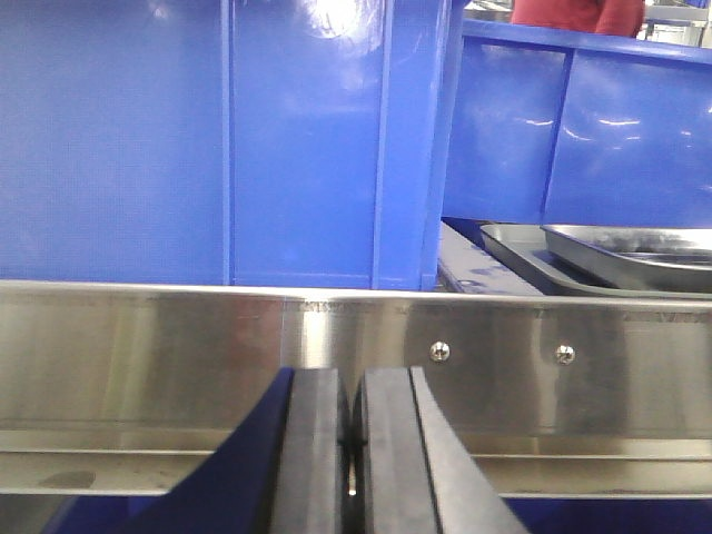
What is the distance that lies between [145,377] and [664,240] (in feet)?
1.54

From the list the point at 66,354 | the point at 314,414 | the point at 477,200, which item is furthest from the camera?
the point at 477,200

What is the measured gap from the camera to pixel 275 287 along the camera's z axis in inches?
9.96

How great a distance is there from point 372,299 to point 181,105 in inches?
4.91

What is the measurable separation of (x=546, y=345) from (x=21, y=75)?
26.5 centimetres

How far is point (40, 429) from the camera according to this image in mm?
247

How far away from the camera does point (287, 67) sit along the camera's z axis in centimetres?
24.9

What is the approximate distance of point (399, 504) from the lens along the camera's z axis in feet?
0.24

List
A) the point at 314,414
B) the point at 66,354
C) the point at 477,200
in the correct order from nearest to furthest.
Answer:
the point at 314,414, the point at 66,354, the point at 477,200

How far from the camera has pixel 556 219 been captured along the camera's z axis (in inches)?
21.73

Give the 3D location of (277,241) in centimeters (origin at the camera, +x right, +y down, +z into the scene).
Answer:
(-3.2, -0.1, 26.8)

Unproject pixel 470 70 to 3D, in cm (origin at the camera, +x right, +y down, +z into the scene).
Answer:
(11.9, -16.1, 51.4)

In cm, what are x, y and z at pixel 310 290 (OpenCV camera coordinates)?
(-1.5, 2.2, 25.4)

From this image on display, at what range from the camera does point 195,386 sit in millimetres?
246

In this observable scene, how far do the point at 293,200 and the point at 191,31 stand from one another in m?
0.09

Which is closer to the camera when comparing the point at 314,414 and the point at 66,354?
the point at 314,414

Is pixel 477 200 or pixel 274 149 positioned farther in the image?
pixel 477 200

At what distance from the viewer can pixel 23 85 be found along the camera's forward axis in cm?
24.6

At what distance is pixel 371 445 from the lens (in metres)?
0.09

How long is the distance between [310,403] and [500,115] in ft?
1.56

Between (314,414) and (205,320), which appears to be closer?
(314,414)

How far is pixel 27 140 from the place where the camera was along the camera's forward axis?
25.1cm

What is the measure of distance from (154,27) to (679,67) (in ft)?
1.60
